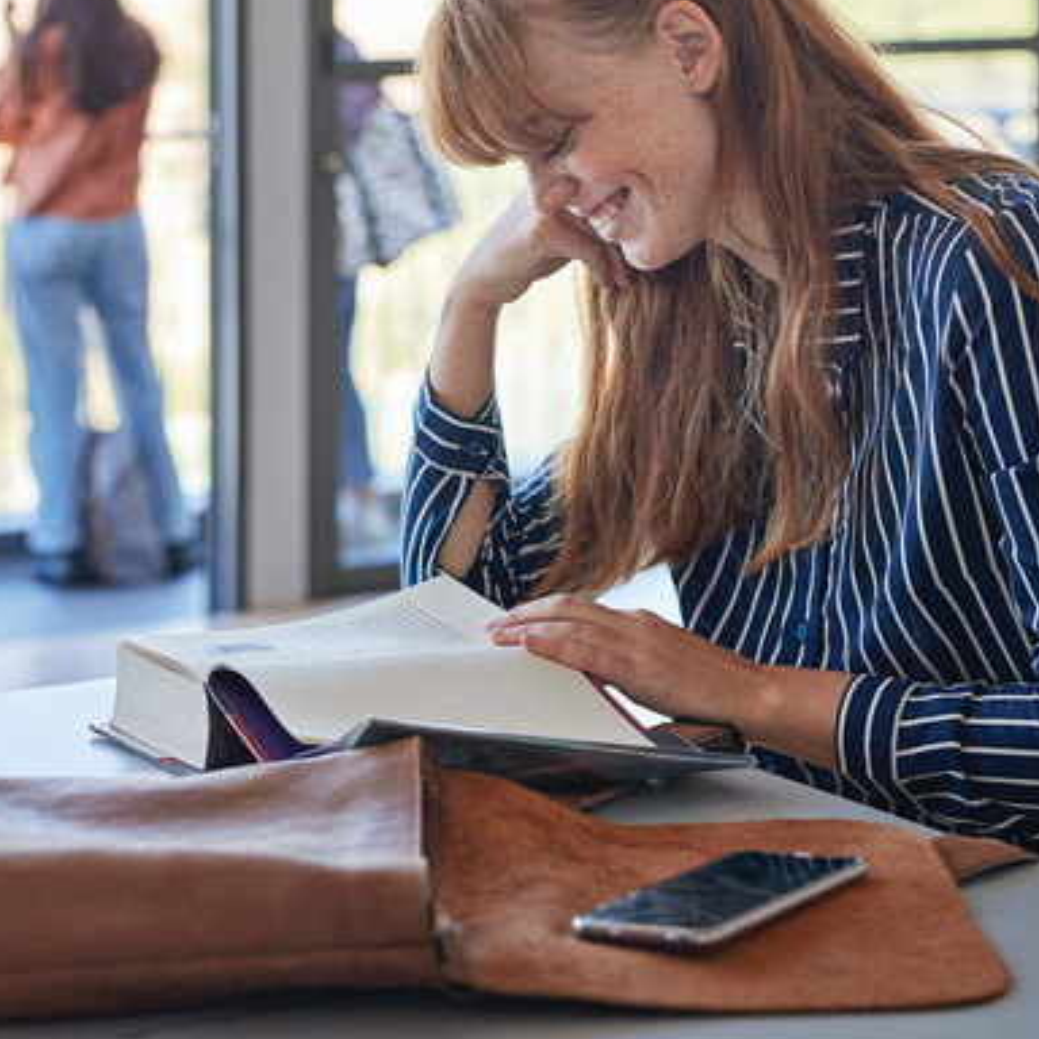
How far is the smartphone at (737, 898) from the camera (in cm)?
93.8
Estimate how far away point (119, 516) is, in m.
4.516
